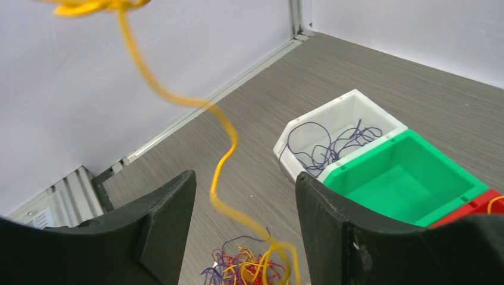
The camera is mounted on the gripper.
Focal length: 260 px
> Is my hand nearer to the red plastic bin at [476, 206] or to the white bin at [350, 109]?
(A) the red plastic bin
(B) the white bin
A
